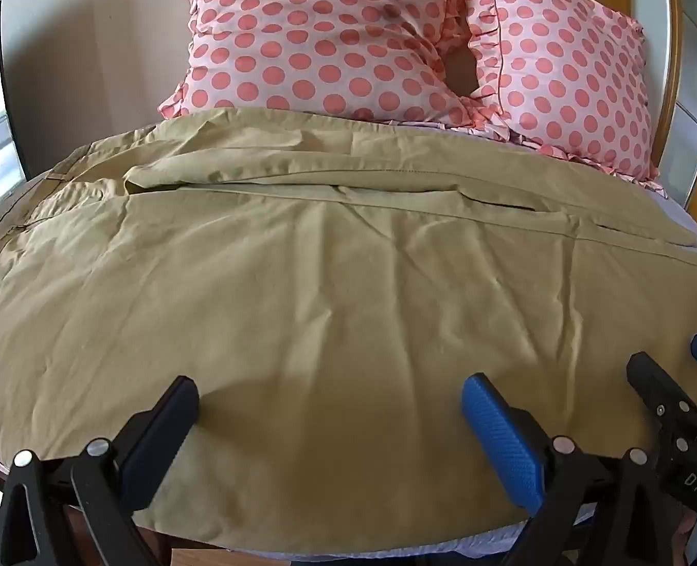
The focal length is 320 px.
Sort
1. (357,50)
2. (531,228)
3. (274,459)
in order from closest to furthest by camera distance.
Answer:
(274,459) < (531,228) < (357,50)

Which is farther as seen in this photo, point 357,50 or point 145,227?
point 357,50

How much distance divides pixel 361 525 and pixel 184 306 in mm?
122

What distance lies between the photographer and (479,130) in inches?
15.39

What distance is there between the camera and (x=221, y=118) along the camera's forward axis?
1.092 ft

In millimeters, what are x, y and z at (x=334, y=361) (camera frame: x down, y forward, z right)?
(31, 121, -5)

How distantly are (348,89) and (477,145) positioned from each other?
17.5 cm

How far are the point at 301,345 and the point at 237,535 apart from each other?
78mm

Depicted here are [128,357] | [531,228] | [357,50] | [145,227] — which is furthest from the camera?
[357,50]

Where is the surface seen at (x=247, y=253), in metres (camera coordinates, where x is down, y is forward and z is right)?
(-0.017, 0.169, -0.056)

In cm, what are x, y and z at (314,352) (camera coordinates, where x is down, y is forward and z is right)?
(2.8, 12.4, -1.3)

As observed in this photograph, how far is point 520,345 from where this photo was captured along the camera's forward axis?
130 mm

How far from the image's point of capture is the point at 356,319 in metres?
0.138

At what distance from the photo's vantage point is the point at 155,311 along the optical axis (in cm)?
13.3

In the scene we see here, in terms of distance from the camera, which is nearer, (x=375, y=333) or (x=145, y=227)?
(x=375, y=333)

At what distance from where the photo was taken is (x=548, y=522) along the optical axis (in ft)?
0.132

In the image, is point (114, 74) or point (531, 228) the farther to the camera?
point (114, 74)

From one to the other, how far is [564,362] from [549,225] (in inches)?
5.10

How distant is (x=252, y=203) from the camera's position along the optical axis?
21.1 centimetres

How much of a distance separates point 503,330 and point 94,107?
2.779ft

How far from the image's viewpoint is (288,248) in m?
0.173

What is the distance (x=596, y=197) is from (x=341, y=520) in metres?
0.379

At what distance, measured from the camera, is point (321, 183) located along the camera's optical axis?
223 mm
